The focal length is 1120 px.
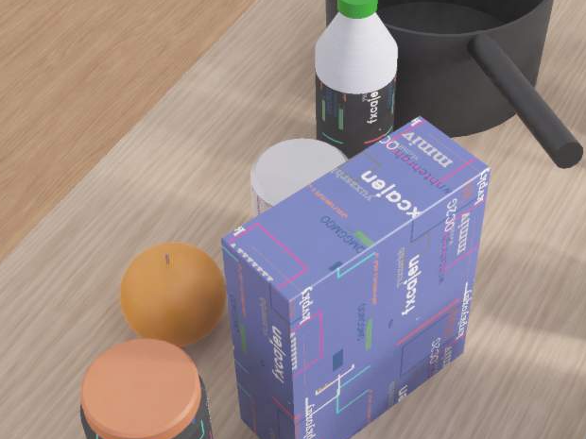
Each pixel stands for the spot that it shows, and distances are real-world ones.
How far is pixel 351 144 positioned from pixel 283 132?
10.4cm

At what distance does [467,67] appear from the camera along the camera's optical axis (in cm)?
92.1

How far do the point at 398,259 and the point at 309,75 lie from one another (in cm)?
40.5

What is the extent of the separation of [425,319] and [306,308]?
0.464 feet

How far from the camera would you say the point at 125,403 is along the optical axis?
656mm

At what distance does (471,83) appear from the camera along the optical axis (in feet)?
3.069

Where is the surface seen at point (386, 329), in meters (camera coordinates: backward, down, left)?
(-0.718, 0.071, -0.060)

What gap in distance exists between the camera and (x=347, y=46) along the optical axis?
0.845 metres

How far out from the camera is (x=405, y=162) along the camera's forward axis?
27.06 inches

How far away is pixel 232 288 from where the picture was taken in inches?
26.65

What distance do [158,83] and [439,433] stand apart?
1.511 m

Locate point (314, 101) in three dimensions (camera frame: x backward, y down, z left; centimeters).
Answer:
(-101.8, -10.7, -1.9)

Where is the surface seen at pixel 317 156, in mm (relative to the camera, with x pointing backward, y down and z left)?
(-814, -46, -17)

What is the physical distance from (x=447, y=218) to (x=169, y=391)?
0.645 feet

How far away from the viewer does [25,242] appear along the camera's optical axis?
91.2 cm

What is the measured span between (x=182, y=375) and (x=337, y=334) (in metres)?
0.096

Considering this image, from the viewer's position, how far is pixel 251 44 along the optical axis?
1.074 metres

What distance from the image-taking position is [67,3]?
93.27 inches
